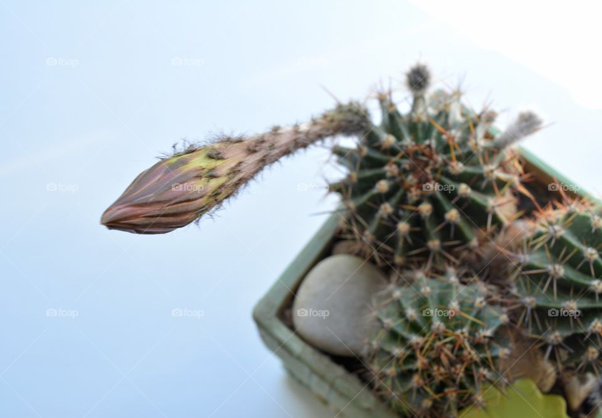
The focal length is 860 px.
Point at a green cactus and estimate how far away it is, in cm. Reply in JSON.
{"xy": [428, 177], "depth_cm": 36.0}
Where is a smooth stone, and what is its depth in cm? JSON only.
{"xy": [338, 304], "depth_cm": 39.3}
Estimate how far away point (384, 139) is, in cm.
37.2
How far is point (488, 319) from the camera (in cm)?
34.6
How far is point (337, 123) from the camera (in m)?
0.370
